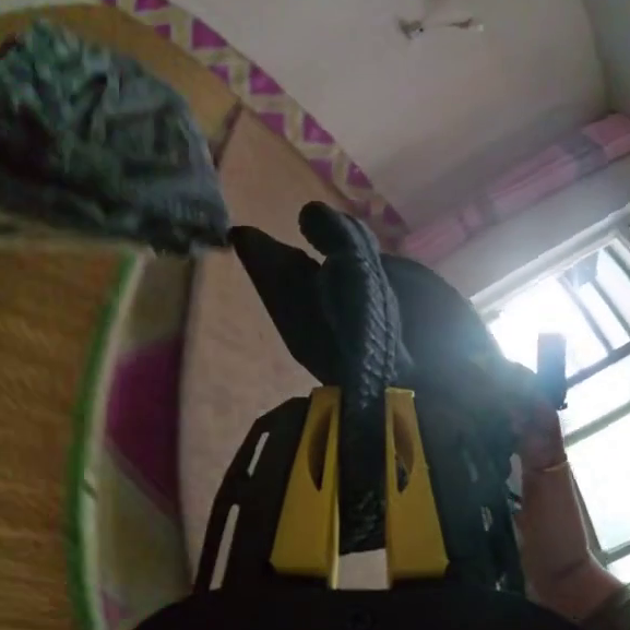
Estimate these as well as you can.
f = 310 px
The estimated depth of the spot at <177, 332> from the camera is 48 centimetres.
The estimated depth of the spot at <534, 244> from the camera is 207 centimetres.
The estimated depth of the spot at <549, 133> from the camera is 203 centimetres.
The estimated depth of the spot at <92, 401> from the camera is 30 centimetres.
